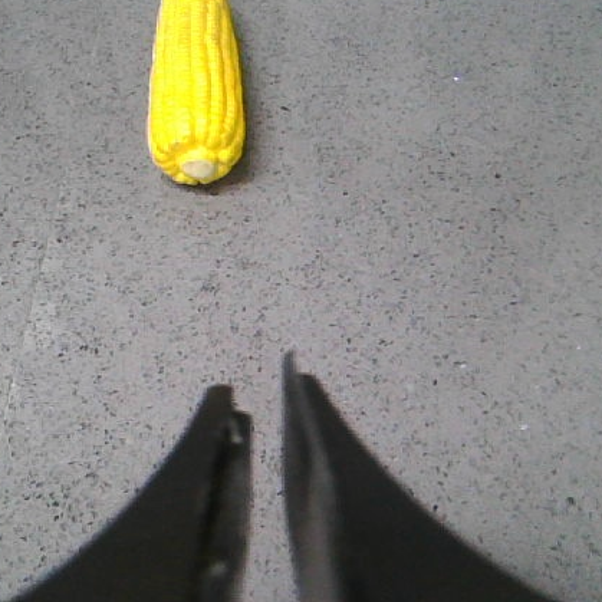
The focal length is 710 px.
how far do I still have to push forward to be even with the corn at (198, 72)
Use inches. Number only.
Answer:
11.3
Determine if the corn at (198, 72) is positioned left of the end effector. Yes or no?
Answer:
yes
